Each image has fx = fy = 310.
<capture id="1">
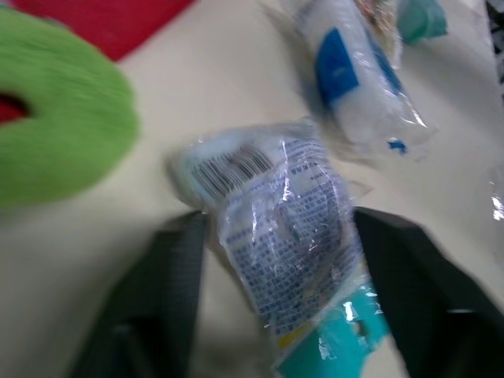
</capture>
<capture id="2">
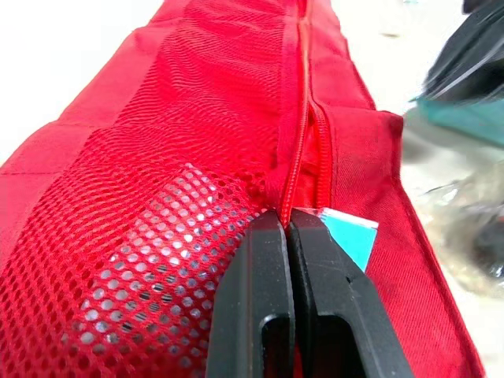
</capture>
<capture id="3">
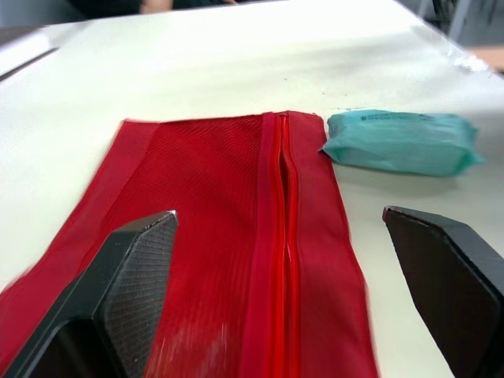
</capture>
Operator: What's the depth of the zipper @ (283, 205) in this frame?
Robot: 0.188 m.
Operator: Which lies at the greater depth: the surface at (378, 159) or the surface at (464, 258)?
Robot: The surface at (378, 159).
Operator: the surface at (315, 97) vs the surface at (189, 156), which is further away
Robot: The surface at (315, 97).
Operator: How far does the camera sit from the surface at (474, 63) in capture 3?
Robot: 0.326 m.
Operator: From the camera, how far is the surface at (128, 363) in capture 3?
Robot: 0.063 m.
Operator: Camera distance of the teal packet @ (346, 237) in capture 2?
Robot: 0.098 m.
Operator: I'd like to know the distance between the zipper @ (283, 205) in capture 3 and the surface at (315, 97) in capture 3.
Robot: 0.162 m.
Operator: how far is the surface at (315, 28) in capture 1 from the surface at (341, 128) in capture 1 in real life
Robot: 0.060 m.
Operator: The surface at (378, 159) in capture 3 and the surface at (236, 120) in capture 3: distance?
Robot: 0.124 m.
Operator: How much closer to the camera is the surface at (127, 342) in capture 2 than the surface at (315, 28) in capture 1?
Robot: 0.097 m.
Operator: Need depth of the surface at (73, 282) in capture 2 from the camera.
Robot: 0.081 m.
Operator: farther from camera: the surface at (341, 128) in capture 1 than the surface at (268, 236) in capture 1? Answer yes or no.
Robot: Yes.
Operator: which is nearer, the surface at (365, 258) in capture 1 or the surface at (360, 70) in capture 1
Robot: The surface at (365, 258) in capture 1.
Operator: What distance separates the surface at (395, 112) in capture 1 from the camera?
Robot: 0.150 m.
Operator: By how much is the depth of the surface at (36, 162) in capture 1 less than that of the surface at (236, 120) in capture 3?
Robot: 0.193 m.
